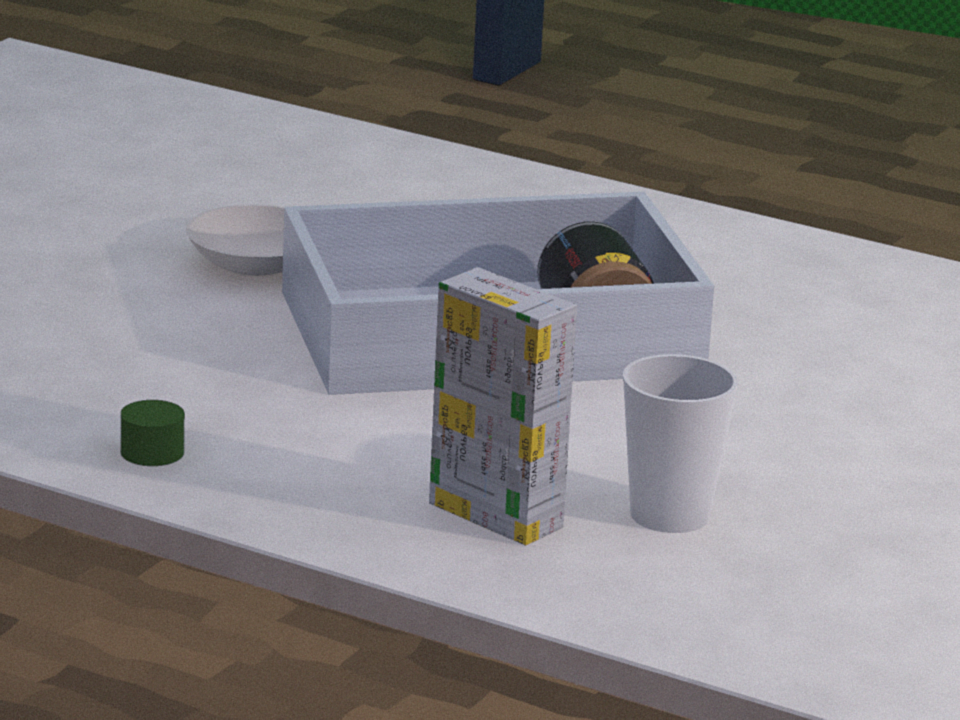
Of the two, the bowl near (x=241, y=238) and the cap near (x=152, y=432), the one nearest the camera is the cap.
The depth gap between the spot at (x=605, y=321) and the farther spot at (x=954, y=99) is 2.74 m.
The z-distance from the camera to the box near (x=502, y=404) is 2.39 m.
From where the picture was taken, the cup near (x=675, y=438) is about 2.41 m away.
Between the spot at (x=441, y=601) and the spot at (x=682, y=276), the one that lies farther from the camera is the spot at (x=682, y=276).
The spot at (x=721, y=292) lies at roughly 2.85 m from the camera.
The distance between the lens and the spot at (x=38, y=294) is 2.78 m.
